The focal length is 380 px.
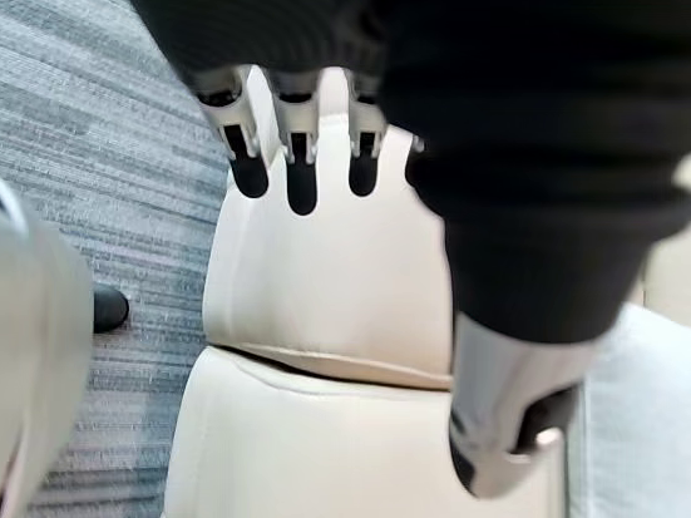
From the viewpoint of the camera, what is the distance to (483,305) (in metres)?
0.07

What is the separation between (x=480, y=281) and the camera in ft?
0.22

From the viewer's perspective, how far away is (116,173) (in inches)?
21.49

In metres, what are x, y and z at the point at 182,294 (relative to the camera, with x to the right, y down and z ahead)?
(-0.248, 0.054, 0.574)

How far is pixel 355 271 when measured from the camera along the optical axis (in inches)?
10.58

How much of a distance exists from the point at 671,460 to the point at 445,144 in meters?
0.39

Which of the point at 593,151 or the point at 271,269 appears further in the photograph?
the point at 271,269

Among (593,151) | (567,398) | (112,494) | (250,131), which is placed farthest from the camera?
(112,494)

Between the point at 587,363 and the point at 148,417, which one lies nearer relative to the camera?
the point at 587,363

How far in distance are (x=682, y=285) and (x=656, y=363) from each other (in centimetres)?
31.1

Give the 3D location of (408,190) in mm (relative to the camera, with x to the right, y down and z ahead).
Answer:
(46, -51, 281)

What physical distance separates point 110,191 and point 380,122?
52.5cm

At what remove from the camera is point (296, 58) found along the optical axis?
7.7cm

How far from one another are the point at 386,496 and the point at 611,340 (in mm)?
272

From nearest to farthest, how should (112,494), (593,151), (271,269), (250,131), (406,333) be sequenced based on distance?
1. (593,151)
2. (250,131)
3. (406,333)
4. (271,269)
5. (112,494)

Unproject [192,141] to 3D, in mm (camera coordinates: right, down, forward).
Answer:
(-245, -188, 611)

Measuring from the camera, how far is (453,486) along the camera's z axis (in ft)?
0.88

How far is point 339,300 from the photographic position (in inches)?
10.55

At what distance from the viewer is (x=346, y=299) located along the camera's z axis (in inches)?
10.47

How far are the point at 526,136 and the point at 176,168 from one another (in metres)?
0.62

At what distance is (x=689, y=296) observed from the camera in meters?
0.54

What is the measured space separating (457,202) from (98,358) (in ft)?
1.89

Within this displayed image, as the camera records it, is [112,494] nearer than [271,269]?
No
